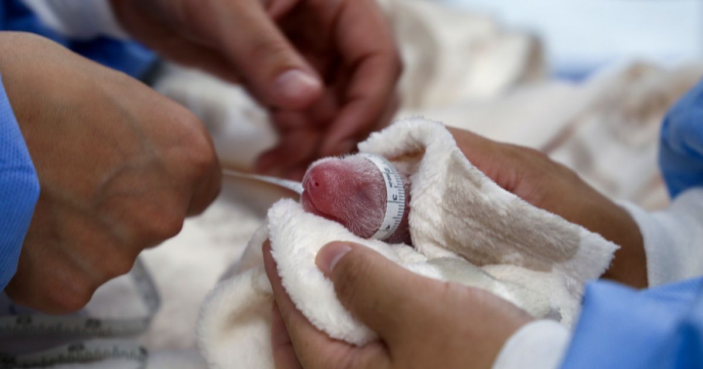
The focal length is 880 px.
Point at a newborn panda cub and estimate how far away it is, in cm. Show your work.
Pixel: (354, 194)
Edges: (306, 172), (407, 221)
Size in the image = sqrt((407 - 306)^2 + (221 - 172)^2) = 112 px
Physical size ≈ 5.2 cm
Distance from the camera = focal length * physical size / size in the image = 880 * 5.2 / 112 = 40.9 cm
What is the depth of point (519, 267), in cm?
42.3
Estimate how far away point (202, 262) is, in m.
0.60
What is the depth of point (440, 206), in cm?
41.6
